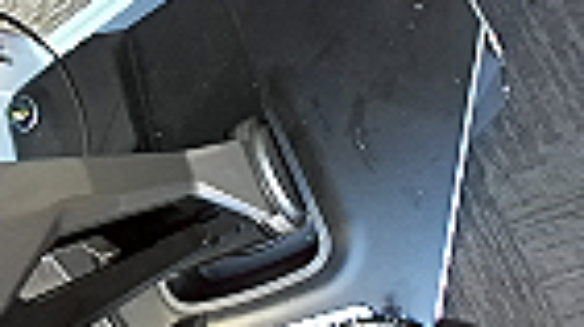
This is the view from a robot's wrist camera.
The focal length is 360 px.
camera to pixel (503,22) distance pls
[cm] 61.4 centimetres
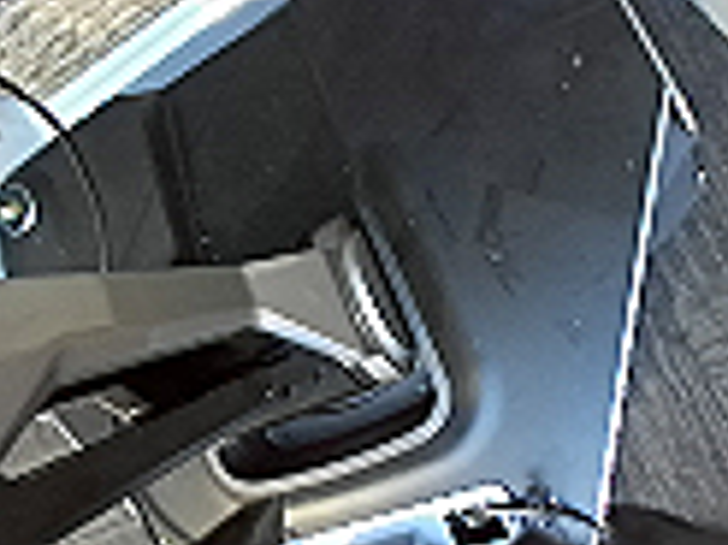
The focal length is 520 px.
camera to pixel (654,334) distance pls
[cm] 61.9 centimetres
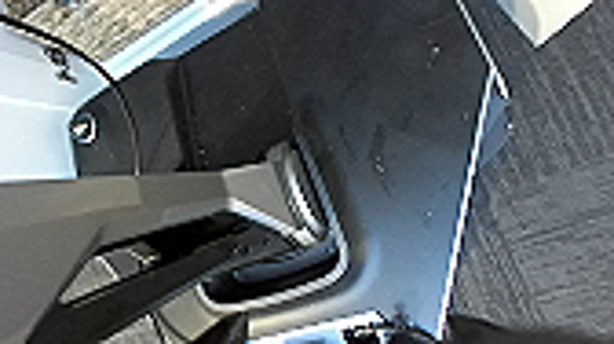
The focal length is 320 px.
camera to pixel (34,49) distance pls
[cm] 66.8 centimetres
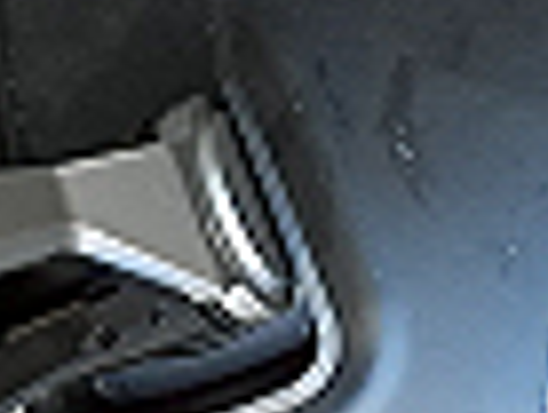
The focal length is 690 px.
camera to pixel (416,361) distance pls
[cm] 39.2 centimetres
